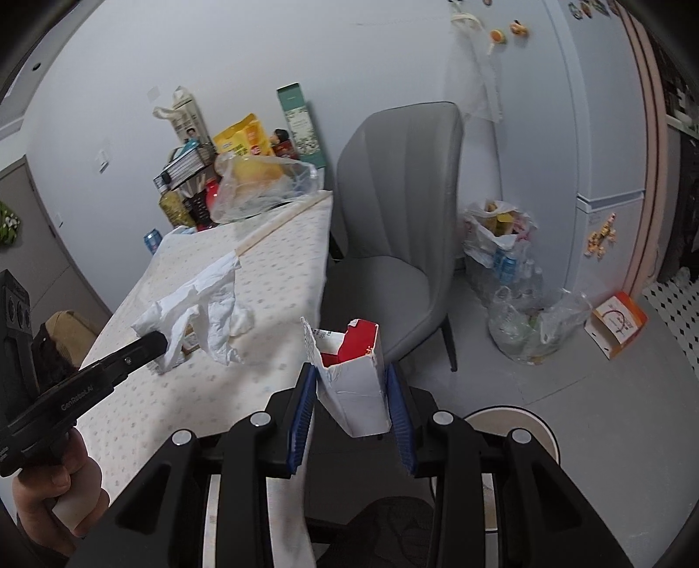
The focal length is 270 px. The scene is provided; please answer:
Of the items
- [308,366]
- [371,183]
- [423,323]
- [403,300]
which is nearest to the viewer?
[308,366]

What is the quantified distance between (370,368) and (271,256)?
0.364 metres

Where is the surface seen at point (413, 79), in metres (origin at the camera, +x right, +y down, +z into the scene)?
(0.244, -0.835, 0.742)

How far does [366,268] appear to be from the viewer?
84.4 cm

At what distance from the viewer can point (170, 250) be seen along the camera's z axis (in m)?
0.581

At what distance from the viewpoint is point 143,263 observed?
1198 millimetres

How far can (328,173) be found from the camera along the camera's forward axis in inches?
39.14

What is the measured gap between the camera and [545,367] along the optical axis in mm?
789

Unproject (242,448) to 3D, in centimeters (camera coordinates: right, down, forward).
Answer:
(-3.0, 4.1, 6.2)

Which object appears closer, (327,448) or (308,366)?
(308,366)

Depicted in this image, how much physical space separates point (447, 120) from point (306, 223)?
0.369 meters

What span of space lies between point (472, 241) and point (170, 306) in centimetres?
106.4

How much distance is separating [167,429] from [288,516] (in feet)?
0.544

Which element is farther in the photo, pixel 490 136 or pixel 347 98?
pixel 490 136

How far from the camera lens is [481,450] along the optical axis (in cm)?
6.4

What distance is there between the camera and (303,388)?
9.8 centimetres

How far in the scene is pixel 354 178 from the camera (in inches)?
30.40
